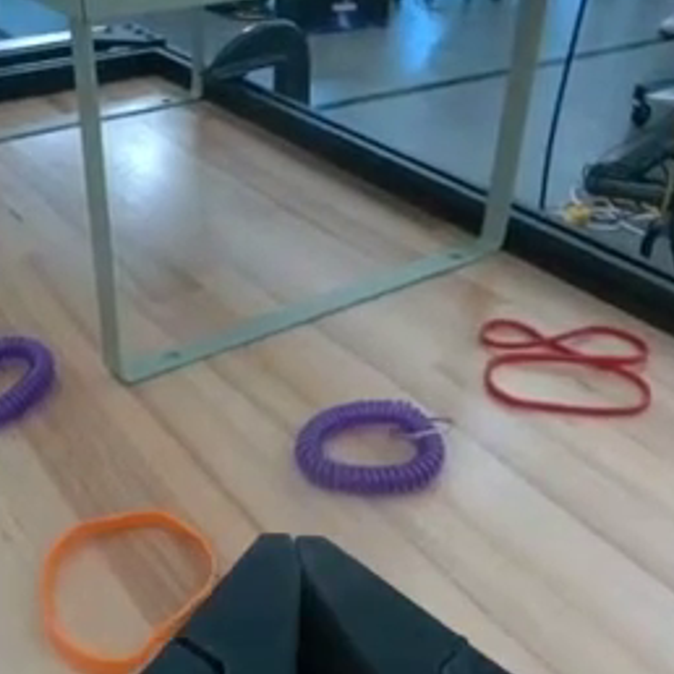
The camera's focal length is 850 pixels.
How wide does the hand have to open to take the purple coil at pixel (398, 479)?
About 5.3 cm.
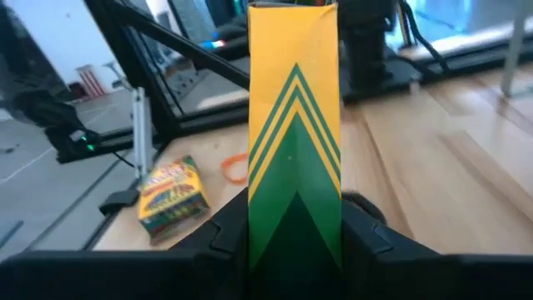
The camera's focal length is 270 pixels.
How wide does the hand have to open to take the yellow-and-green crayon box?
About 7.5 cm.
